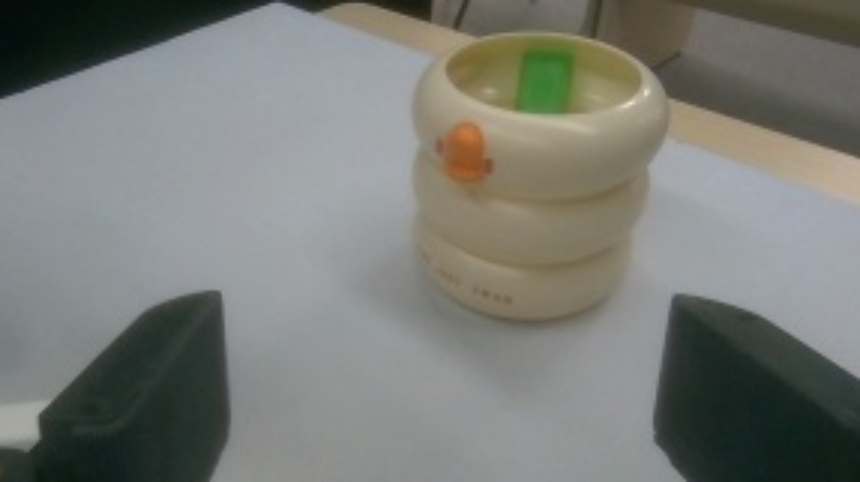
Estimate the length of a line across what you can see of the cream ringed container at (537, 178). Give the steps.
Physical size ~ 12.9 cm
Edge pixels: (542, 34), (542, 318)
Apparent size = 318 - 34 = 284 px
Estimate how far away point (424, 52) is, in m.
0.571
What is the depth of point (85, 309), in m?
0.310
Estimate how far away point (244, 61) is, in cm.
51.6
